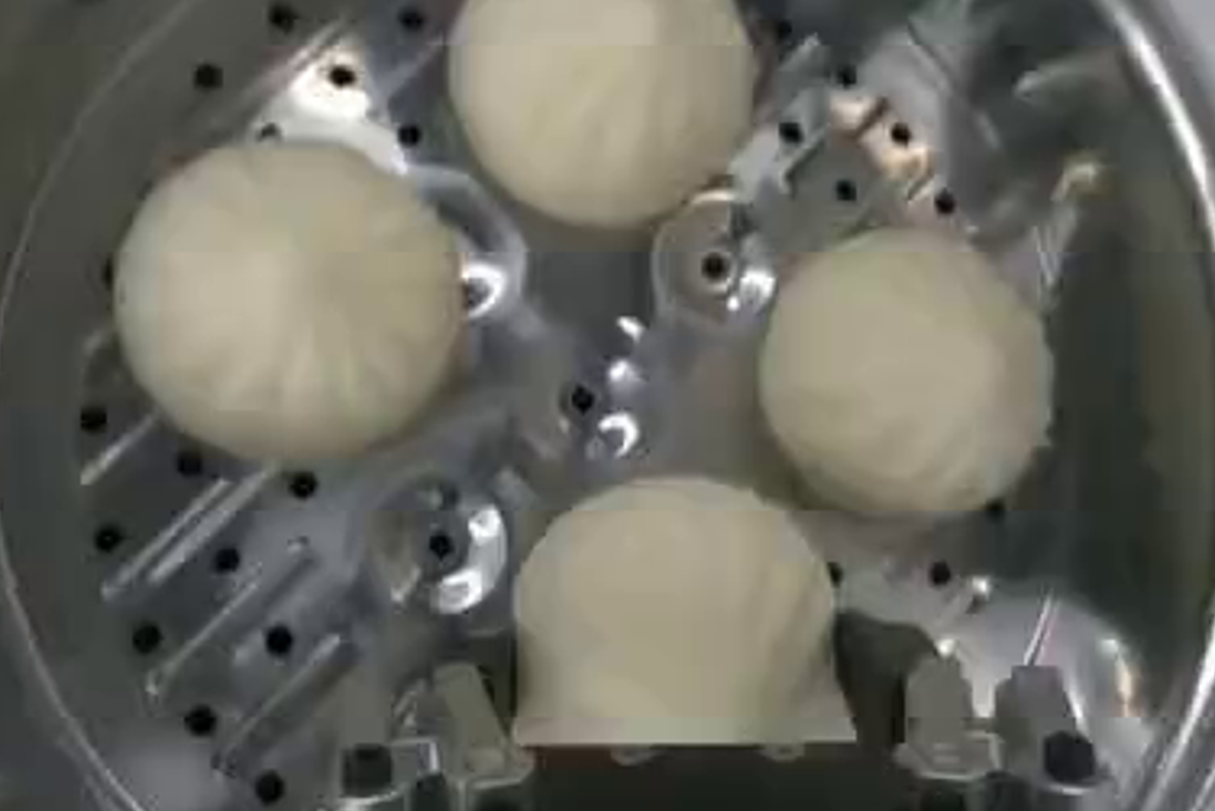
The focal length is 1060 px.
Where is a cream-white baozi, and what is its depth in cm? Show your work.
Location: (289, 318)
Edge pixels: (114, 302), (460, 302)
Apparent size = 460 - 114 = 346 px
Actual size ≈ 7.2 cm
Depth = focal length * actual size / apparent size = 1060 * 7.2 / 346 = 22.1 cm
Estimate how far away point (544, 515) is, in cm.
26.5
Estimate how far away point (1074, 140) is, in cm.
26.2
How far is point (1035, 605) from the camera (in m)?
0.273
